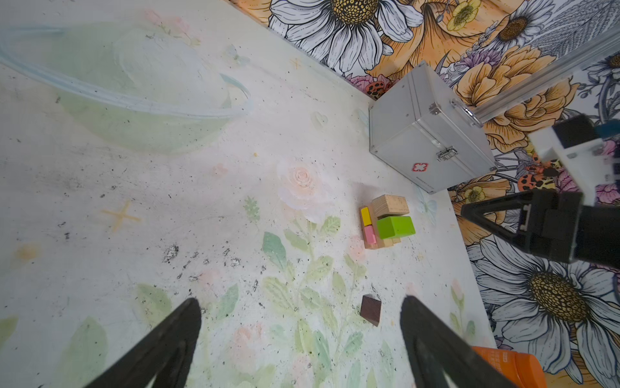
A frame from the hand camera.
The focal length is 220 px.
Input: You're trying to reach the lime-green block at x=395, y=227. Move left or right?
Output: right
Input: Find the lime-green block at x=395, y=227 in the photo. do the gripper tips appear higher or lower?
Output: In the photo, the gripper tips appear lower than the lime-green block at x=395, y=227.
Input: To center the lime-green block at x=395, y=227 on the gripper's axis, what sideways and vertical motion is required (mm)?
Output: Move 151 mm to the right and 121 mm down.
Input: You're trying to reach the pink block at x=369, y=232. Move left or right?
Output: right
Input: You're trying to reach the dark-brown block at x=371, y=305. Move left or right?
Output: right
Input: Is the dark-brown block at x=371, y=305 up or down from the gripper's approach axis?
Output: To aim directly at the dark-brown block at x=371, y=305, the end effector must shift, in its own frame, down.
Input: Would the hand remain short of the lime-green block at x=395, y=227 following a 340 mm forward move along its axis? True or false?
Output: False.
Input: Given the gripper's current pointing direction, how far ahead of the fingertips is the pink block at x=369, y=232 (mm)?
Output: About 249 mm, forward only.
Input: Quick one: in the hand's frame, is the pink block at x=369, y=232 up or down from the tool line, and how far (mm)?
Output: In the gripper's frame, the vertical correction needed to align with the pink block at x=369, y=232 is 153 mm down.
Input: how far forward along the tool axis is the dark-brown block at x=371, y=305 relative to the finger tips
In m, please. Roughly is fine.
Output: Looks like 0.17 m.
